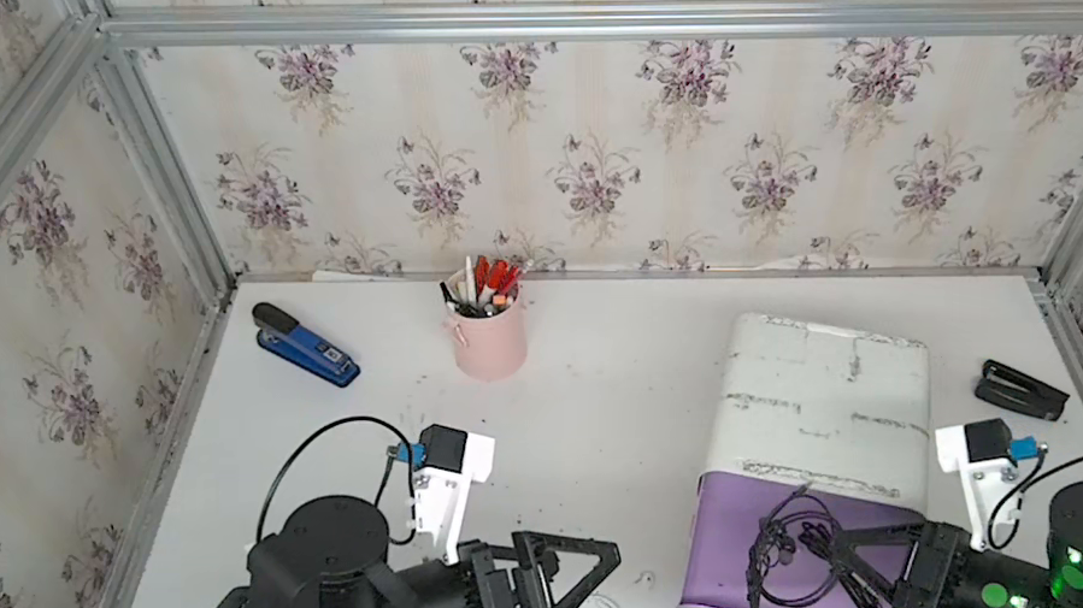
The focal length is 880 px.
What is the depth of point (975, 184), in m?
1.173
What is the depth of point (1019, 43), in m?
1.023
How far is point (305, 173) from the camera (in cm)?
113.7
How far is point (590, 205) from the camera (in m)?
1.191
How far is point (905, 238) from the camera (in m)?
1.243
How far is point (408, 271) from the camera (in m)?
1.262
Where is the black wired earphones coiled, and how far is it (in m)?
(861, 607), 0.770 m
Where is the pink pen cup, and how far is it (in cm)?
(486, 346), 105.6 cm
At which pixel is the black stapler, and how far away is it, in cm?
(999, 382), 109.3 cm
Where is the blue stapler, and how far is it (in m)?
(299, 347), 1.109 m
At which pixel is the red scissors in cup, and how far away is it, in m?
(488, 277), 1.081 m
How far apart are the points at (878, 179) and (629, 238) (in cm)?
34.3
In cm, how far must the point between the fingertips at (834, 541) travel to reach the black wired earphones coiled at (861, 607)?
15.2
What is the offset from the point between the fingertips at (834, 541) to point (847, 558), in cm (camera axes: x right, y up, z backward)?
0.5, -0.9, 1.7
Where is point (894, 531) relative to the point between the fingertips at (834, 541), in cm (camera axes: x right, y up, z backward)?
3.2, 1.5, 3.8
